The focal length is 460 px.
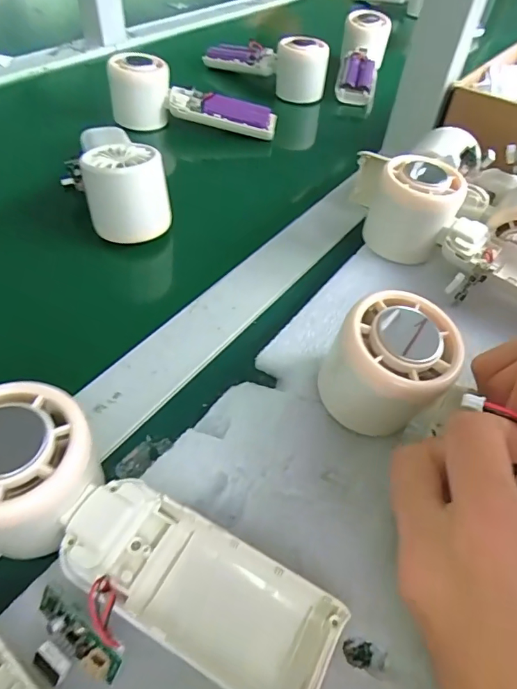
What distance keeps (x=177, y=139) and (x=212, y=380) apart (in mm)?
321

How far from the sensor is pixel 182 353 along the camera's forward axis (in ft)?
0.895

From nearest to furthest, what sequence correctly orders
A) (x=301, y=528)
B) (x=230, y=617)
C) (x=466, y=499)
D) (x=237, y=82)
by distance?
(x=466, y=499) → (x=230, y=617) → (x=301, y=528) → (x=237, y=82)

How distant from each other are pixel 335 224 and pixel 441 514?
273 mm

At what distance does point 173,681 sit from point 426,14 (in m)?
0.799

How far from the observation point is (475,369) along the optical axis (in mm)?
216

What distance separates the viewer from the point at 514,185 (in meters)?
0.346

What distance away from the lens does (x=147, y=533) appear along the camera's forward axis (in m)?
0.185

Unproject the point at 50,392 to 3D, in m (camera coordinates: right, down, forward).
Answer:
(-0.085, 0.020, 0.187)

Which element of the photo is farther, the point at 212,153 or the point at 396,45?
the point at 396,45

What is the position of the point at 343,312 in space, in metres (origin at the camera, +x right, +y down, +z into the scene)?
(0.055, -0.021, 0.294)

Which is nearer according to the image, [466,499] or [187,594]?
[466,499]

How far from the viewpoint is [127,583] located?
171mm

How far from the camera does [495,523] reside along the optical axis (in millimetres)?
128

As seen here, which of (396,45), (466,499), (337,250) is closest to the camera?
(466,499)

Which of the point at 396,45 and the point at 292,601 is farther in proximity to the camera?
the point at 396,45

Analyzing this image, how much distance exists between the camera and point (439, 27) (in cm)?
67.4

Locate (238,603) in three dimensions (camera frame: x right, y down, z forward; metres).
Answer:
(-0.007, 0.099, 0.175)

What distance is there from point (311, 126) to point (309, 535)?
1.652 ft

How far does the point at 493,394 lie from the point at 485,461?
6.5cm

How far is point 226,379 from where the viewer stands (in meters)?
0.264

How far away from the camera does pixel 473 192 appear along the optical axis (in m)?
0.329

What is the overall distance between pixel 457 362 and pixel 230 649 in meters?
0.148
